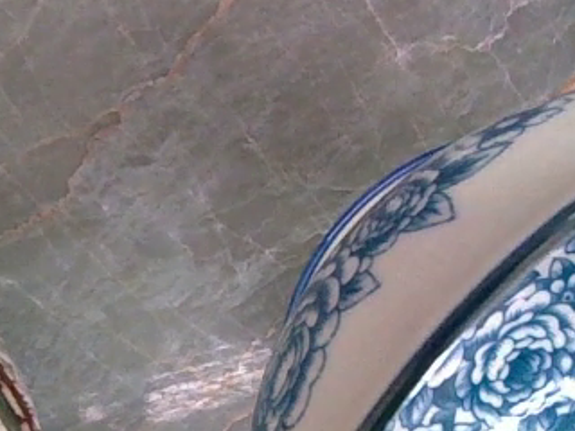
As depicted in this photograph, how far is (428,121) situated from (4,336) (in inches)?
5.65

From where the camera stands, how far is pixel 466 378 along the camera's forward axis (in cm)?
13.2

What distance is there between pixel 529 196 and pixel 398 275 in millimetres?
14

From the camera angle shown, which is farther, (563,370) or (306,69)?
(306,69)

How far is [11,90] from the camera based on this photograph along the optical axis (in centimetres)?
19.5

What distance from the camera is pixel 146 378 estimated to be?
219 mm

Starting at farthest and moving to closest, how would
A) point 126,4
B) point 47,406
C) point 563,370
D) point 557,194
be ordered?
point 47,406 > point 126,4 > point 563,370 > point 557,194

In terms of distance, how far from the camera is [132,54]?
0.650 ft

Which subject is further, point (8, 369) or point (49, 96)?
point (49, 96)

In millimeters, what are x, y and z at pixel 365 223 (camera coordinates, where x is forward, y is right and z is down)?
(86, 9, 1)

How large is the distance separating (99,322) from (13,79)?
0.246 feet

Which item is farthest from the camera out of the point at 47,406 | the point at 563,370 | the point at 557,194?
the point at 47,406

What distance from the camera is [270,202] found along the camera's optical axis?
0.213m

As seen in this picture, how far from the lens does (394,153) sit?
0.216 m

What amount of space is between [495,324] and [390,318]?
7.1 cm

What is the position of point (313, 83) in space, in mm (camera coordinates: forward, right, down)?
(208, 7, -38)

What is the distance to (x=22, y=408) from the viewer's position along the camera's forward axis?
149mm

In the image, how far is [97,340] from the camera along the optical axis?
0.214 meters

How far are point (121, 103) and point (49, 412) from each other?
9.8 cm

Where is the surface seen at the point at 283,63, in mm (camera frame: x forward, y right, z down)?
(205, -1, -44)

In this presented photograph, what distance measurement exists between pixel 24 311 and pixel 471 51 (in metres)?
0.155

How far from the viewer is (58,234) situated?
20.5cm
